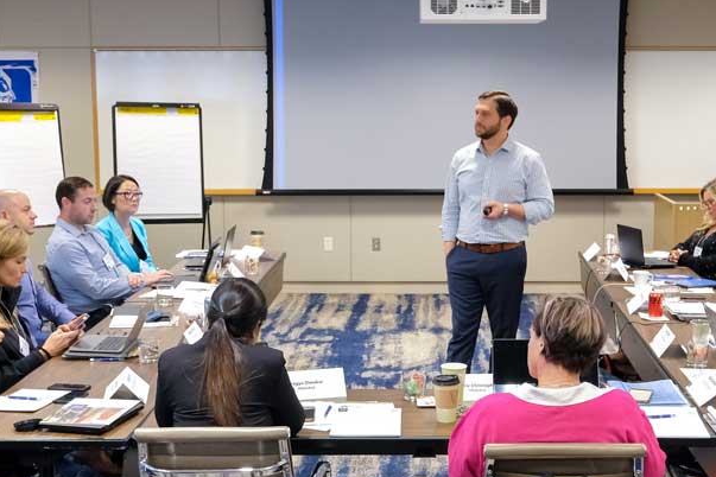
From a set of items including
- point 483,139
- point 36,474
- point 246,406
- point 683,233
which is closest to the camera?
point 246,406

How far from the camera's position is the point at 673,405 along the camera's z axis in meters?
3.65

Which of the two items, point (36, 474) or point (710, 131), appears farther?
point (710, 131)

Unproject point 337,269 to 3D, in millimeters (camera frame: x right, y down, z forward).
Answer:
(-177, 284, 10000)

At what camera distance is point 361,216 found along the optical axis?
994cm

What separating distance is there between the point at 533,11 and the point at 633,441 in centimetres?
357

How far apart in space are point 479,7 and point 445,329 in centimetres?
304

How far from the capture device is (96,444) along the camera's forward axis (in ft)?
11.5

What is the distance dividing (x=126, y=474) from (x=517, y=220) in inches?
101

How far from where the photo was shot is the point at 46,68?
10.1m

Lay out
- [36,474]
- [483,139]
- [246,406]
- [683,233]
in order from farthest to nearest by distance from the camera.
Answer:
1. [683,233]
2. [483,139]
3. [36,474]
4. [246,406]

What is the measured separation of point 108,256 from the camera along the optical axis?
238 inches

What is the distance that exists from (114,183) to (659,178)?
5204 mm

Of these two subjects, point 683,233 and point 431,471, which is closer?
point 431,471

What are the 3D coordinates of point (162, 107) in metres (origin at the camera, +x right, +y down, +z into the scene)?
(-1.66, -1.11, 9.58)

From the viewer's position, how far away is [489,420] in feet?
9.58

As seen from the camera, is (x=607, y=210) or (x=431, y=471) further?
(x=607, y=210)

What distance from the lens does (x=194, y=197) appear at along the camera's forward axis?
964 centimetres

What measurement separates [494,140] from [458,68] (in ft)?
13.4

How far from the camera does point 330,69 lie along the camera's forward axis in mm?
9776

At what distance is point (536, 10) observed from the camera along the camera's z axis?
19.7 ft

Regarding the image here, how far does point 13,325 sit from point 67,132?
19.2 feet

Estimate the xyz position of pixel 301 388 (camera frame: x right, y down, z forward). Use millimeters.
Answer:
(-201, 536, 3959)
